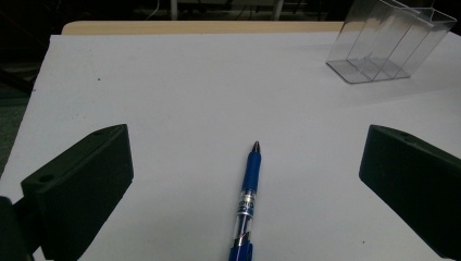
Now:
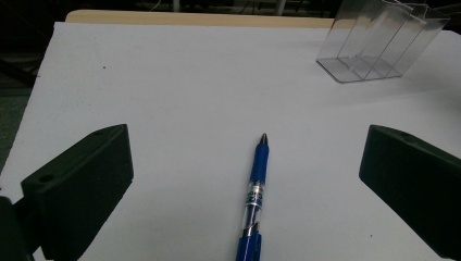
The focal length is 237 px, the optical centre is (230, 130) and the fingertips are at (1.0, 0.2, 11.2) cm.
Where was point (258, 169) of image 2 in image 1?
[250, 178]
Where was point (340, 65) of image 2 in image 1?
[350, 67]
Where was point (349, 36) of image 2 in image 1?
[358, 38]
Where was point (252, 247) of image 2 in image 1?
[243, 257]
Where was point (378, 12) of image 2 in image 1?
[387, 15]
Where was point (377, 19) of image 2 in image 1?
[386, 22]
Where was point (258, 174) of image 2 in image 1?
[250, 183]
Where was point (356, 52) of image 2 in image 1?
[364, 54]
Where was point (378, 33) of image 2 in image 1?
[387, 35]
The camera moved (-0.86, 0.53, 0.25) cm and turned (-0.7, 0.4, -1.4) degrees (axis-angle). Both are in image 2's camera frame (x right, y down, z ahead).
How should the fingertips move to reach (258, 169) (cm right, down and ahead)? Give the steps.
Same point in image 1: (250, 178)
Lens distortion: small
Corrected for the turn = (250, 178) rotated by (0.7, -0.4, 1.4) degrees = (247, 175)
Disparity in x = 247 - 258 = -11 px
Pixels from centre = 247 - 230 = 17 px
Depth = (focal length * move right - pixels from centre * move ahead) / disparity = (237 * (-0.86) - 17 * 0.25) / (-11) = (-203.82 - 4.25) / (-11) = -208.07 / (-11) = 18.9 cm
Right of the camera = (x - centre x) * depth / focal length = (258 - 230) * 18.9 / 237 = 2.2 cm
Down from the camera = (y - centre y) * depth / focal length = (169 - 130) * 18.9 / 237 = 3.1 cm
Offset = (right, down, depth) - fingertips = (2.2, 3.1, 18.9) - (1.0, 0.2, 11.2) = (1.2, 2.9, 7.7) cm
Between the fingers? no
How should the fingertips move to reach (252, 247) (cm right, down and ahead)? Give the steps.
Same point in image 1: (243, 257)
Lens distortion: small
Corrected for the turn = (243, 257) rotated by (0.7, -0.4, 1.4) degrees = (238, 254)
Disparity in x = 238 - 252 = -14 px
Pixels from centre = 238 - 230 = 8 px
Depth = (focal length * move right - pixels from centre * move ahead) / disparity = (237 * (-0.86) - 8 * 0.25) / (-14) = (-203.82 - 2) / (-14) = -205.82 / (-14) = 14.7 cm
Right of the camera = (x - centre x) * depth / focal length = (252 - 230) * 14.7 / 237 = 1.4 cm
Down from the camera = (y - centre y) * depth / focal length = (247 - 130) * 14.7 / 237 = 7.3 cm
Offset = (right, down, depth) - fingertips = (1.4, 7.3, 14.7) - (1.0, 0.2, 11.2) = (0.4, 7.1, 3.5) cm
Between the fingers? no
